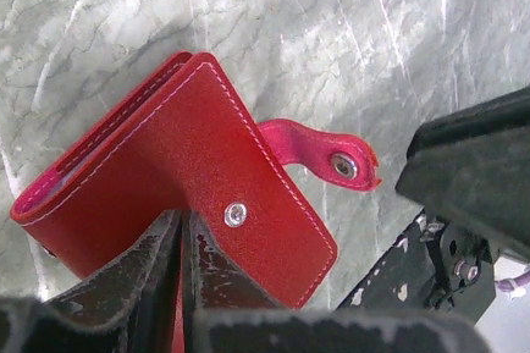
(1) Which direction, left or right, aligns the end effector with the snap stud at pixel (233, 216)?
Solution: For the snap stud at pixel (233, 216), it's right.
(2) How far does the hand have to reach forward to get level with the snap stud at pixel (233, 216) (cm)?
Solution: The snap stud at pixel (233, 216) is 1 centimeter ahead.
